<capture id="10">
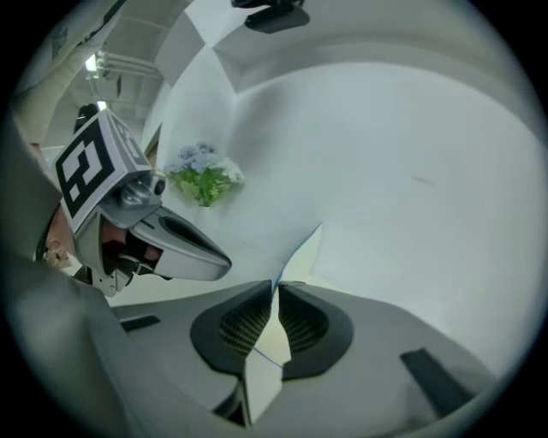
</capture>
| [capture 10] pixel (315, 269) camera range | 30.2 cm. |
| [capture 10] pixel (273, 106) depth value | 30.0 cm. |
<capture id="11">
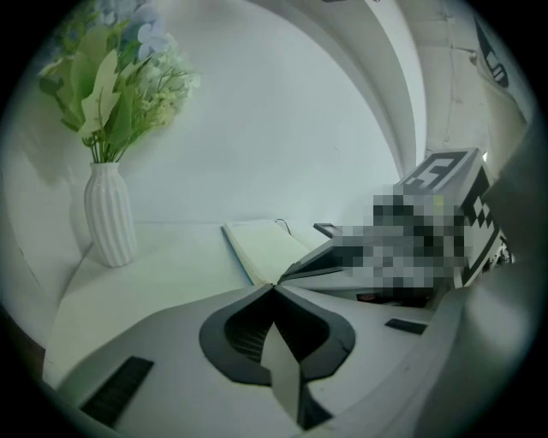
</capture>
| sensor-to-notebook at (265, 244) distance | 24.3 cm. |
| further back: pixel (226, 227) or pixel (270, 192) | Pixel (270, 192). |
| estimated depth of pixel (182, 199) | 22.0 cm. |
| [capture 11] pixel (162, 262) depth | 13.9 cm. |
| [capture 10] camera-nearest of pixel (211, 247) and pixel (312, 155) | Pixel (211, 247). |
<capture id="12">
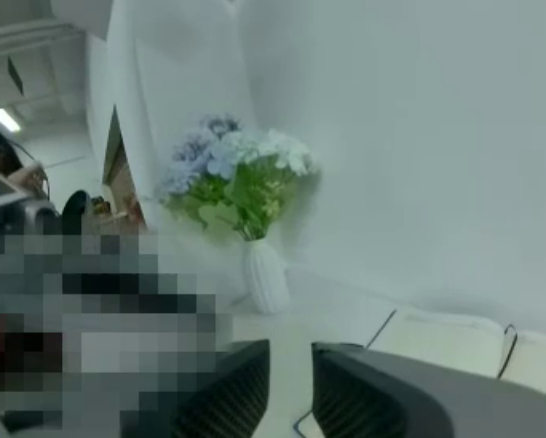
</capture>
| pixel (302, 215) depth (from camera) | 40.8 cm. |
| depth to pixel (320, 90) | 30.5 cm. |
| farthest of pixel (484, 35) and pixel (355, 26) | Pixel (355, 26). |
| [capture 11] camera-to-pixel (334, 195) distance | 48.0 cm. |
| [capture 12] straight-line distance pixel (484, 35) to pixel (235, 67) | 36.8 cm. |
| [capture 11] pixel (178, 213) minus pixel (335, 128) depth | -11.7 cm. |
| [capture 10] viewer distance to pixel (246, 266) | 32.5 cm. |
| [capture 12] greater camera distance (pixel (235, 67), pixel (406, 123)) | Pixel (235, 67). |
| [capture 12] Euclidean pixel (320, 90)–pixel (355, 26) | 9.4 cm. |
